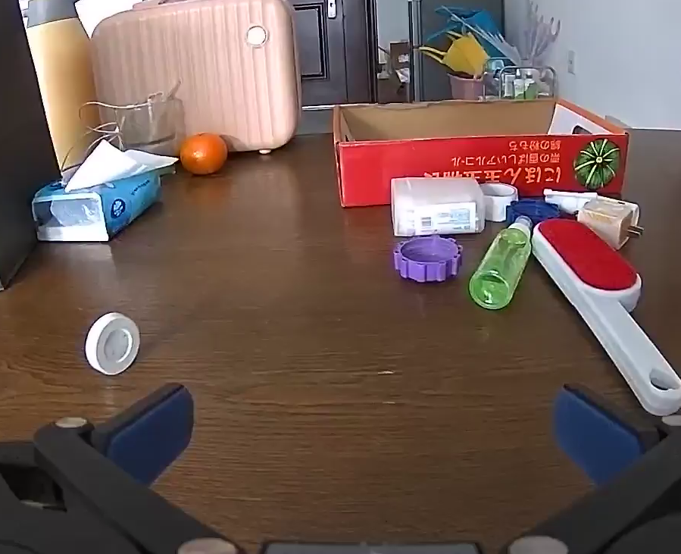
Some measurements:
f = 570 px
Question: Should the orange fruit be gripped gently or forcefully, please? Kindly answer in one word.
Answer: Gently

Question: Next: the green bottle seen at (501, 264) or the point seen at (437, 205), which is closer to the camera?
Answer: That's the green bottle.

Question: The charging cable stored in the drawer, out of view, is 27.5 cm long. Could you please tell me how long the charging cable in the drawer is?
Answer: 27.5 cm long

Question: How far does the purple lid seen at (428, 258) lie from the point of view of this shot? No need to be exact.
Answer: Close to 46 cm.

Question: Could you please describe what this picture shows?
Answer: A gripper faces a brown wooden table holding assorted household items, with a pink suitcase and a doorway in the background.

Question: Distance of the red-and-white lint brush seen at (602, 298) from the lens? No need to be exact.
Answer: Roughly 36 cm.

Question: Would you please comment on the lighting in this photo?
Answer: The scene is lit well enough for the objects on the table to be seen clearly.

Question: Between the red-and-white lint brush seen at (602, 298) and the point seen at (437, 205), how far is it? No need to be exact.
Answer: Somewhere around 19 cm.

